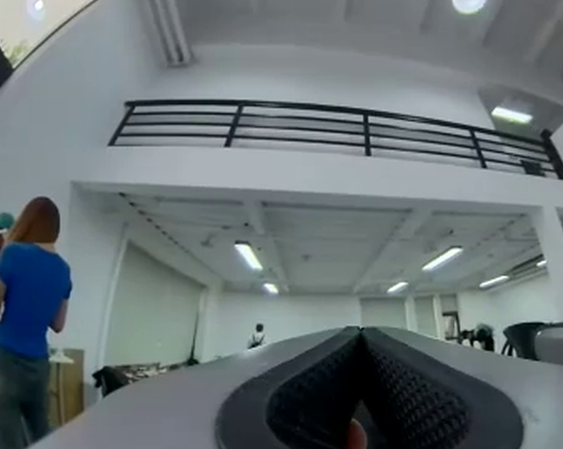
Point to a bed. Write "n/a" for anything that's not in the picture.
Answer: n/a
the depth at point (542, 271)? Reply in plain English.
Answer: Looks like 3.96 m.
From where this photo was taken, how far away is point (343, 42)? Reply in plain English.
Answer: Approximately 3.14 m.
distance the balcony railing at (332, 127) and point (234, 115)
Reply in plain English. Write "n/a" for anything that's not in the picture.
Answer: ~1.11 m
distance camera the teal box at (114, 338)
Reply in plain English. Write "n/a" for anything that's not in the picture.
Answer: n/a
